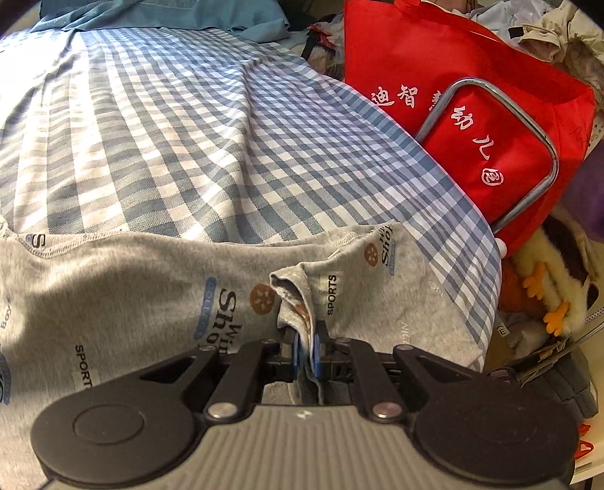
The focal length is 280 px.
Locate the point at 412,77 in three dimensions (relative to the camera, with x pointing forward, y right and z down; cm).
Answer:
(42.7, 20.5, -35.2)

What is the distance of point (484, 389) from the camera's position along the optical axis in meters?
0.060

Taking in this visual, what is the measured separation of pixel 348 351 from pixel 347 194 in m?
0.227

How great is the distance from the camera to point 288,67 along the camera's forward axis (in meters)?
0.553

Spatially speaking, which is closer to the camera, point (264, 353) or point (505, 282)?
point (264, 353)

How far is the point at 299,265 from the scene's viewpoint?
0.154 m

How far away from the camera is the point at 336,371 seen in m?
0.099

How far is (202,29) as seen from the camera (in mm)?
582

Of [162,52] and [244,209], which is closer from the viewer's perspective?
[244,209]

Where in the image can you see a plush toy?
[547, 287]

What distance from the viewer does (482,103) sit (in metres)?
0.367

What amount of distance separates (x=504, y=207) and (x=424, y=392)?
549mm

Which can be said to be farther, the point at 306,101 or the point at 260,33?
the point at 260,33

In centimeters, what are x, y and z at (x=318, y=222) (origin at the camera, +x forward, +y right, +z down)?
(24.3, 1.1, -3.3)

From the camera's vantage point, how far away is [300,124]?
36.8 centimetres

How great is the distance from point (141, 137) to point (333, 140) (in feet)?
0.856

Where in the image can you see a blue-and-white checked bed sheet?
(170, 132)

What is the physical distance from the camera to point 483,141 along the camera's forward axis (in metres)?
0.403

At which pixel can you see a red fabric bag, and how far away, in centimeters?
(472, 124), 39.9 centimeters

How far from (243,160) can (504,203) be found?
0.494 m
